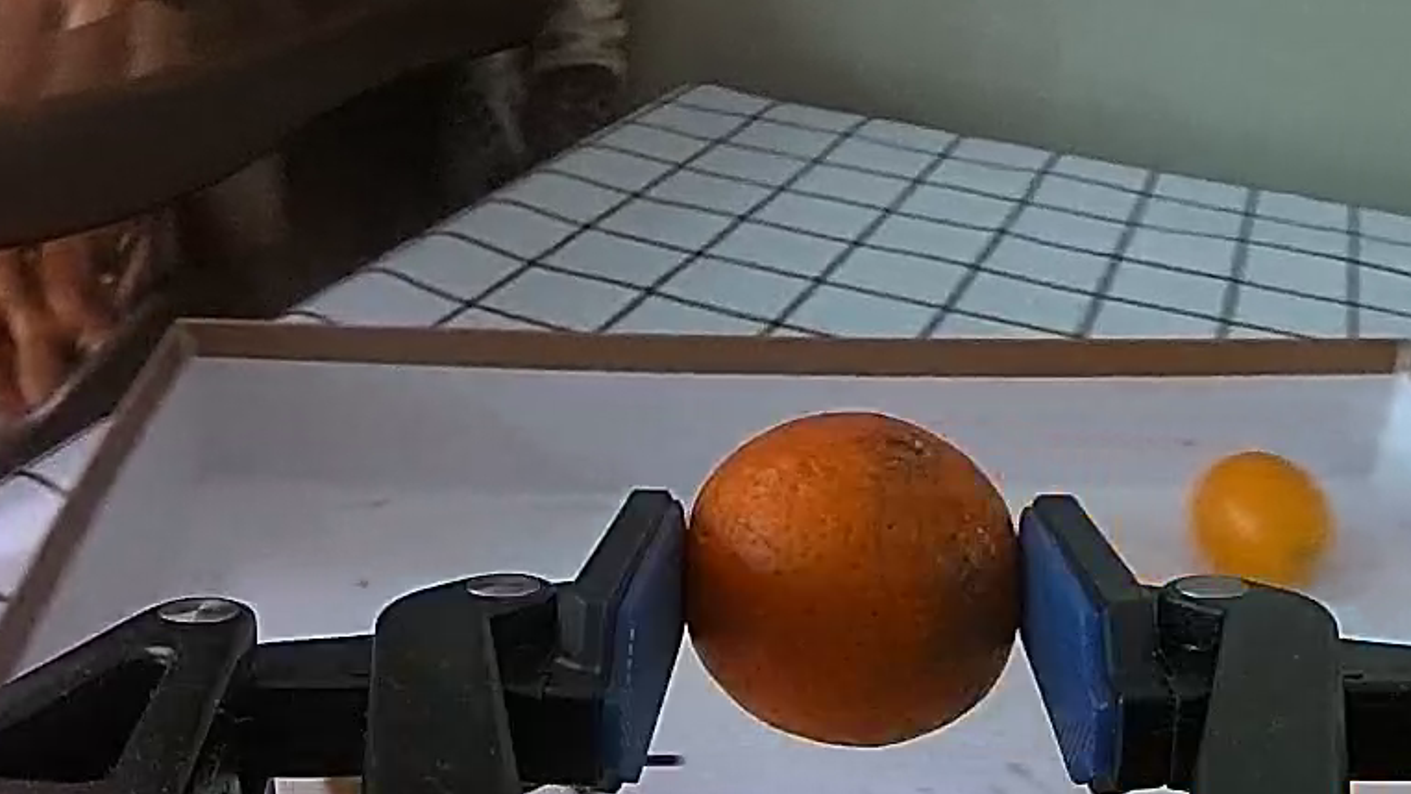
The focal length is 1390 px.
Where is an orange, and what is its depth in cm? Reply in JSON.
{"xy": [851, 574], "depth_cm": 12.9}
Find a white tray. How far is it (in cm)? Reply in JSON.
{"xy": [306, 472], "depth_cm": 32.2}
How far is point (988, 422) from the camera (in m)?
0.347
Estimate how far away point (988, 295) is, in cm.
48.9
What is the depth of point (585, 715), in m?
0.096
